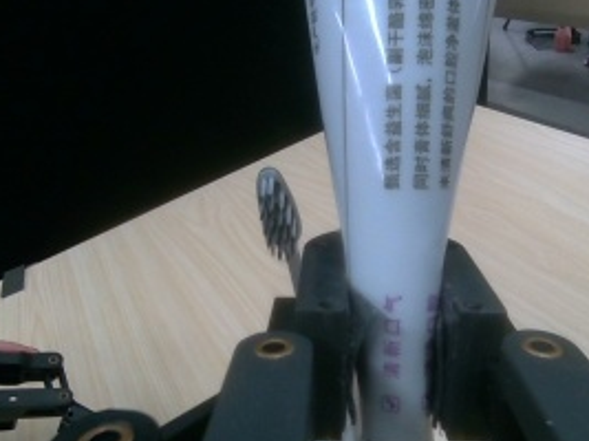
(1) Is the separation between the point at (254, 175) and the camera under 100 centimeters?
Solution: yes
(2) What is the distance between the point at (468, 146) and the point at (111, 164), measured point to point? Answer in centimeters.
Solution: I'd say 46.8 centimeters.
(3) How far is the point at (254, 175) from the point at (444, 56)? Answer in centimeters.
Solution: Estimated: 49.6 centimeters.
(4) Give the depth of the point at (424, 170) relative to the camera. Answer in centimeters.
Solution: 7.2 centimeters or so.
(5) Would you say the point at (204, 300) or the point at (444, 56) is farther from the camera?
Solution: It's the point at (204, 300).
